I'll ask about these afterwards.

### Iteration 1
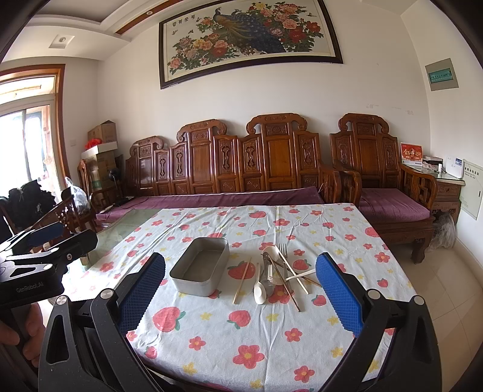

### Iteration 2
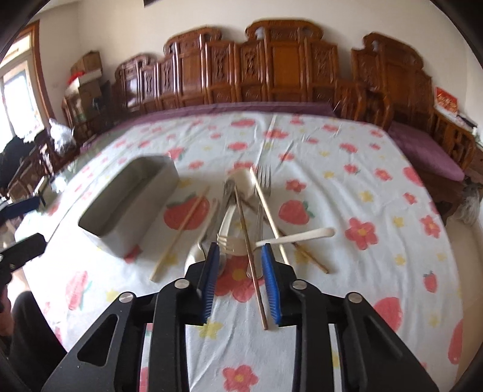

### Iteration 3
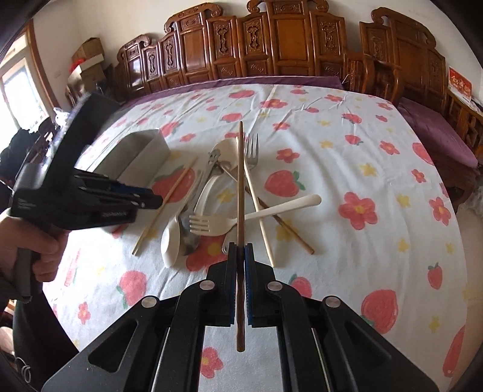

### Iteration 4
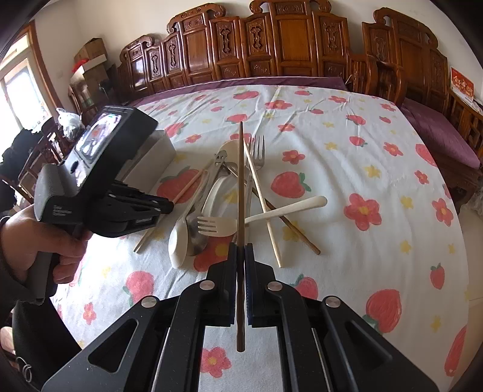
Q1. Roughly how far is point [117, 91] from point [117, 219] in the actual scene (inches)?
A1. 82.4 inches

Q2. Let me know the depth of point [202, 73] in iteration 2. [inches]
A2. 43.7 inches

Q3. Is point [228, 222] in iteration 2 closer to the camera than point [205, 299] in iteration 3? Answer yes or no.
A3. no

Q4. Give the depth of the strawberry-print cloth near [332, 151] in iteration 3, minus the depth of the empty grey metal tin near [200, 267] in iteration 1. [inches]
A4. -10.6 inches

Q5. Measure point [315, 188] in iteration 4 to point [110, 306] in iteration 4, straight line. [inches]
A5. 12.5 inches

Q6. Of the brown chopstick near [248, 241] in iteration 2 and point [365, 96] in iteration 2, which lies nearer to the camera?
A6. the brown chopstick near [248, 241] in iteration 2

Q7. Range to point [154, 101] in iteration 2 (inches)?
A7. 52.2 inches

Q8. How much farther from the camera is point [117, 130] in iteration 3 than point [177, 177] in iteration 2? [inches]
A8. 7.9 inches

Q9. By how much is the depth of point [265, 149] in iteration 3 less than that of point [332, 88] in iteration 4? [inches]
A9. 16.6 inches

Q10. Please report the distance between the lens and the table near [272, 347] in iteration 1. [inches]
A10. 10.8 inches

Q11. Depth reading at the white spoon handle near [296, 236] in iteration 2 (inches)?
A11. 8.6 inches

